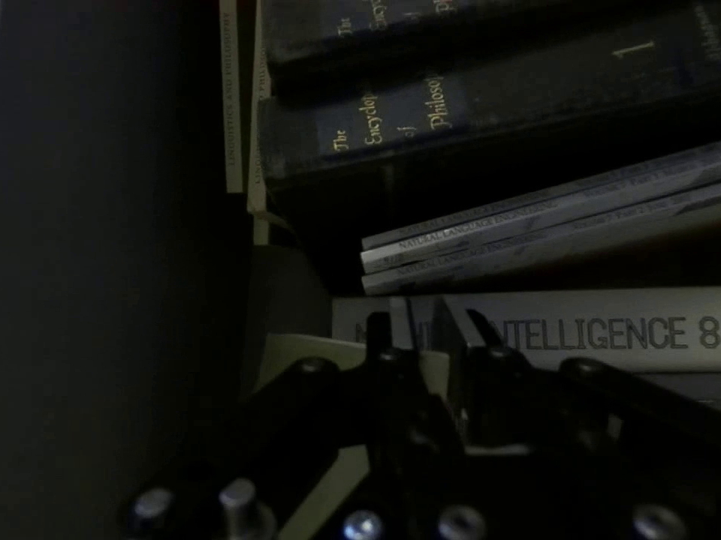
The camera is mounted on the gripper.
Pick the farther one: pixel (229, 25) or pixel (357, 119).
pixel (229, 25)
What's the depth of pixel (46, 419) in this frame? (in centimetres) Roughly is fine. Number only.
20
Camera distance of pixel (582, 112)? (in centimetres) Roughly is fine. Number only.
21
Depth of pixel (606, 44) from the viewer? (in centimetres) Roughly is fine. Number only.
22
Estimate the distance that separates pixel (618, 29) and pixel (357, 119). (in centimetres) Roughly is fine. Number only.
11
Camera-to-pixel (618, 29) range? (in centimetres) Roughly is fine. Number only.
22
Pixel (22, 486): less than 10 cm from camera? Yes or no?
No.
